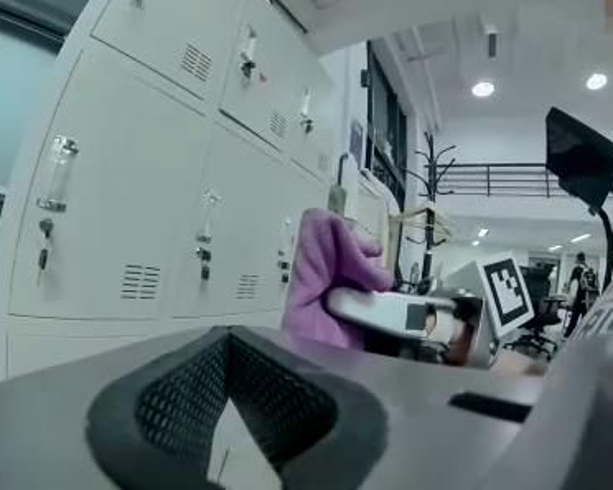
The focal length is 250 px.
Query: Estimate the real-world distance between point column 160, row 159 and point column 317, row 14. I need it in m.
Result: 1.991 metres
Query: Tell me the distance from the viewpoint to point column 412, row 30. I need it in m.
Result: 3.631 metres
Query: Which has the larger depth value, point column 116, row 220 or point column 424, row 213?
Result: point column 424, row 213
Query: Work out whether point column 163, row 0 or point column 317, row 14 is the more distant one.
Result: point column 317, row 14
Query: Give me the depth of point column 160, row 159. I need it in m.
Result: 0.376 metres
